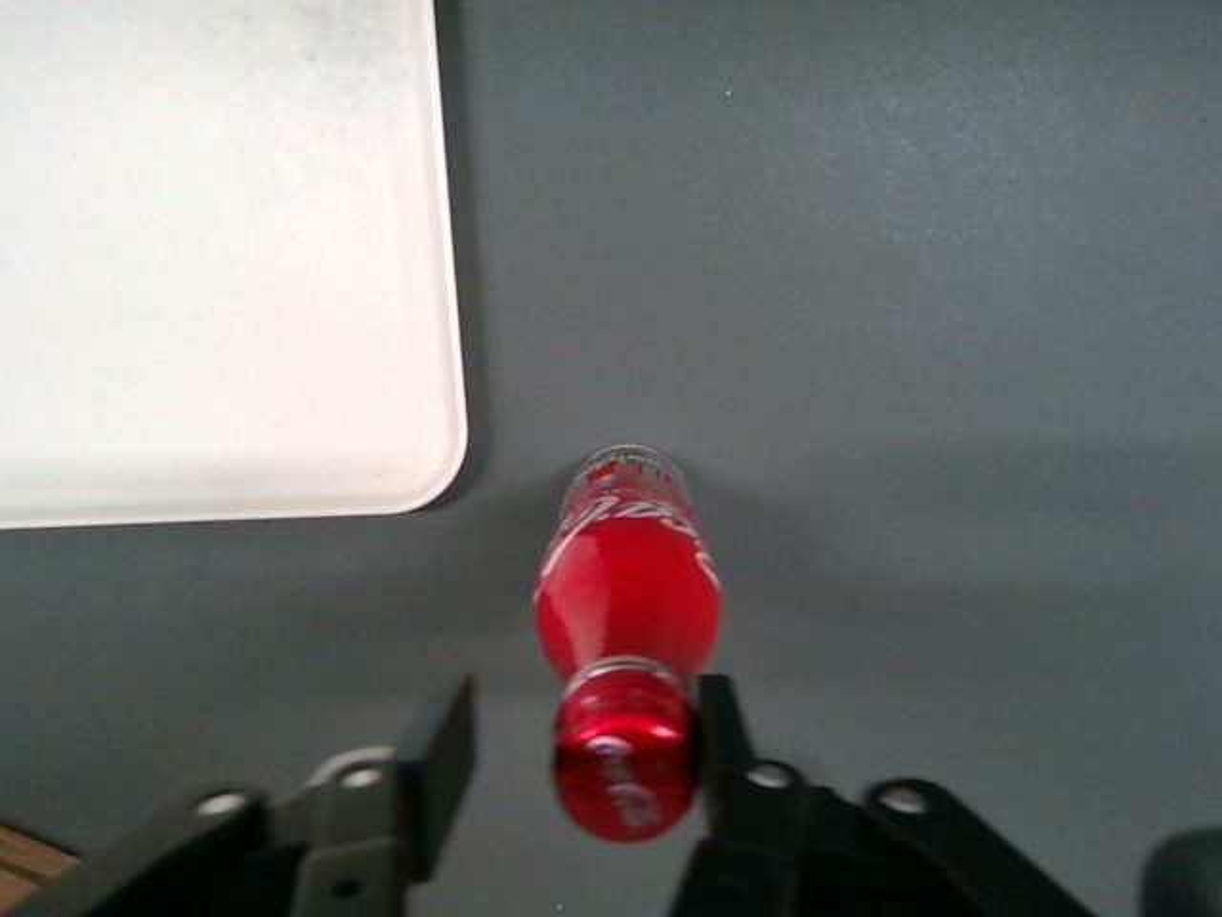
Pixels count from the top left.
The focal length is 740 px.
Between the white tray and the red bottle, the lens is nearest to the red bottle.
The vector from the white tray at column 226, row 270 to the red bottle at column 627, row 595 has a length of 22 centimeters.
